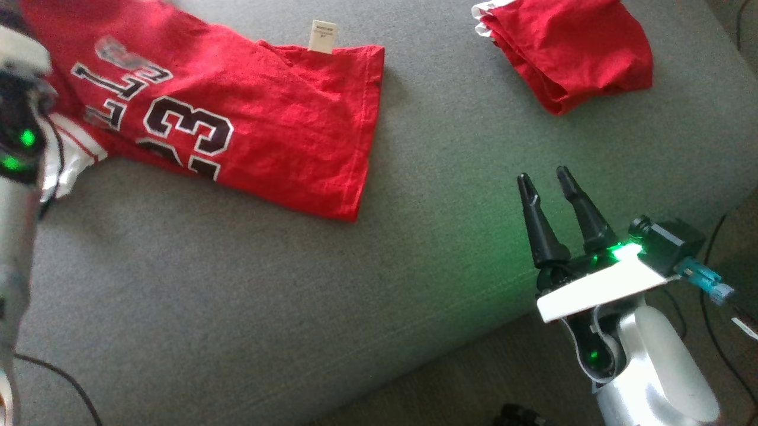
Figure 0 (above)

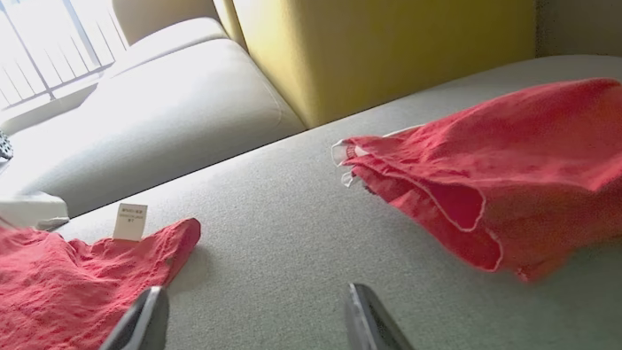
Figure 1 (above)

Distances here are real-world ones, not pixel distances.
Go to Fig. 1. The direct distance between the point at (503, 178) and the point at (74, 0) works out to 3438 mm.
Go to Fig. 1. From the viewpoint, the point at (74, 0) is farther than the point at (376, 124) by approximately 2505 mm.
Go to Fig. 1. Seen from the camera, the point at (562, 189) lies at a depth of 203 mm.
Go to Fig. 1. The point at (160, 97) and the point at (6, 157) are 2042 mm apart.
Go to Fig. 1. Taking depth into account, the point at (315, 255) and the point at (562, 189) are 133 mm apart.
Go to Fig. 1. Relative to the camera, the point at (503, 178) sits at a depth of 210 mm.
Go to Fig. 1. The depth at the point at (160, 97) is 925 mm.
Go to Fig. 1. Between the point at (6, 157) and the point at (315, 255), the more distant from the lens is the point at (6, 157).
